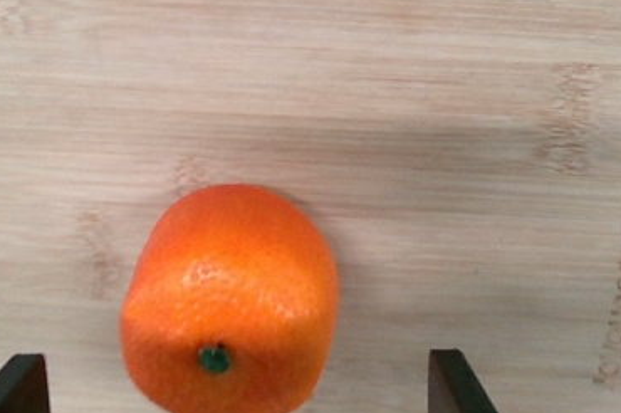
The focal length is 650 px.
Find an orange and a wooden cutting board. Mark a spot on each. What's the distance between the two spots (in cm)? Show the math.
Orange: pixel (230, 304), depth ≈ 17.4 cm
Wooden cutting board: pixel (502, 123), depth ≈ 21.1 cm
Offset across the image ≈ 9.9 cm
Depth offset = 21.1 − 17.4 = 3.7 cm
Distance = √(offset across the image² + depth offset²) = √(9.9² + 3.7²) = 10.6 cm
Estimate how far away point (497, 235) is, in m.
0.22
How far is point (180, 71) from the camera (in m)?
0.21
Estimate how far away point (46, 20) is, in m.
0.21
